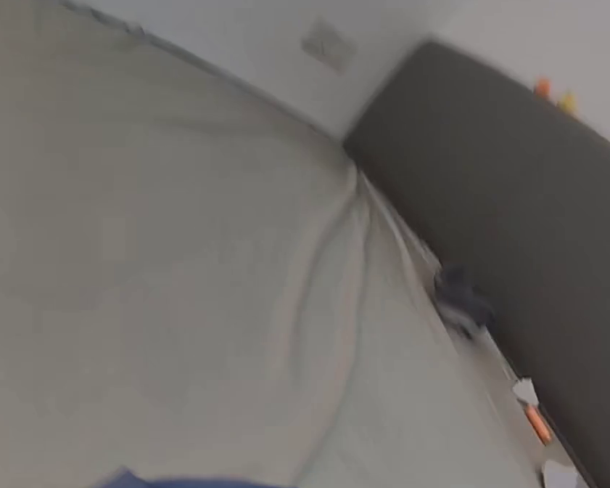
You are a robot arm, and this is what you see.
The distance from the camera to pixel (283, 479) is 0.274 metres.
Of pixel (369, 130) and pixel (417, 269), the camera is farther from pixel (369, 130).
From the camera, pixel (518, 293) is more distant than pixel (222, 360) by 0.435 metres.
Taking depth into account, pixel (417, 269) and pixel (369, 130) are 0.716 metres apart.
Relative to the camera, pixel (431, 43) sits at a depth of 1.302 metres.
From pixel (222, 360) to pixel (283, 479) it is 0.114 metres.
